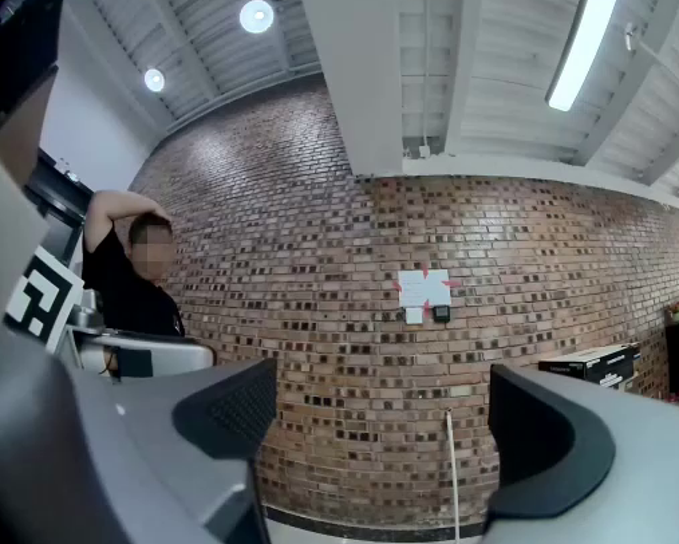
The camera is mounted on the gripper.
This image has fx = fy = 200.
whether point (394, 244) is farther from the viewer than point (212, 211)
nope
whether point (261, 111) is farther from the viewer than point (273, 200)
yep
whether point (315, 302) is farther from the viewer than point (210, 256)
nope
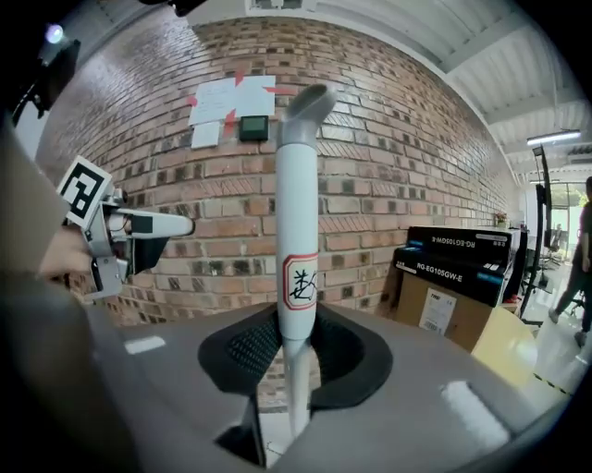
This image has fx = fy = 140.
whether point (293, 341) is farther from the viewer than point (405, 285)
nope
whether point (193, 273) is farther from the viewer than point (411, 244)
nope
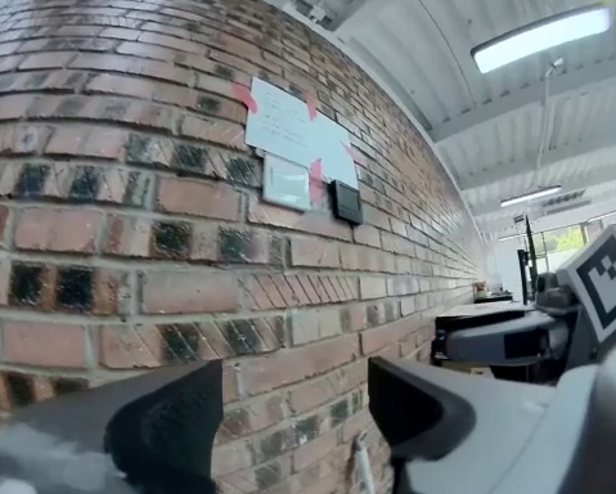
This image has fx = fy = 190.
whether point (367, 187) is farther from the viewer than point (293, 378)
yep
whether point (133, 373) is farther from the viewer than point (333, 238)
nope
